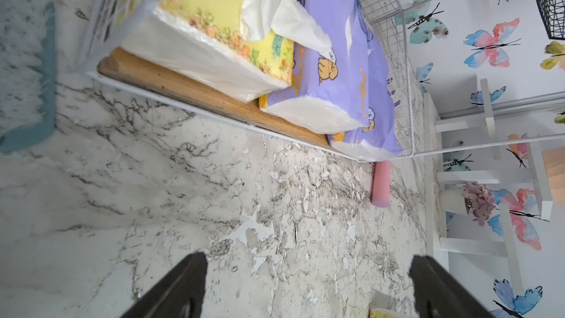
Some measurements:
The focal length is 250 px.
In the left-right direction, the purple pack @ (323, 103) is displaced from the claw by 0.01 metres right.
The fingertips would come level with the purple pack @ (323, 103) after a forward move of 0.11 metres.
